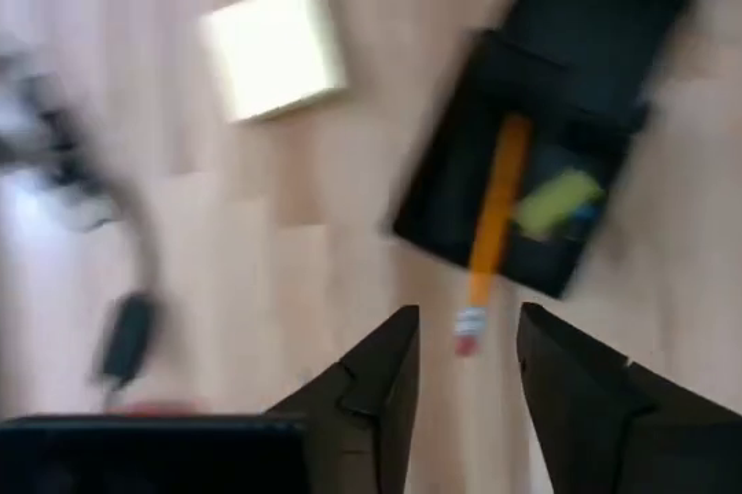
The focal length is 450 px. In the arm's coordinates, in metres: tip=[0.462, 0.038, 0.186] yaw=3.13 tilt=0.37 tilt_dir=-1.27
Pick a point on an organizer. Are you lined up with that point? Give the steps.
Organizer: at (543, 153)
Going straight down, the gripper lands at: (485, 280)
Gap right in the image: about 0.037 m
Gap up in the image: about 0.083 m
Image right, in the arm's axes = (cos(yaw), sin(yaw)) = (cos(3.13), sin(3.13)) = (-1.000, 0.012)
Image up, in the arm's axes = (-sin(yaw), cos(yaw)) = (-0.012, -1.000)
Move = gap right * image right + gap up * image up = 0.037 * (-1.000, 0.012) + 0.083 * (-0.012, -1.000) = (-0.038, -0.083) m
New position = tip + move = (0.462, 0.038) + (-0.038, -0.083) = (0.424, -0.045) m
Length of the move = sqrt((-0.038)^2 + (-0.083)^2) = 0.091 m
Lined up (within 0.02 m)? 0.091 >= 0.02, so no
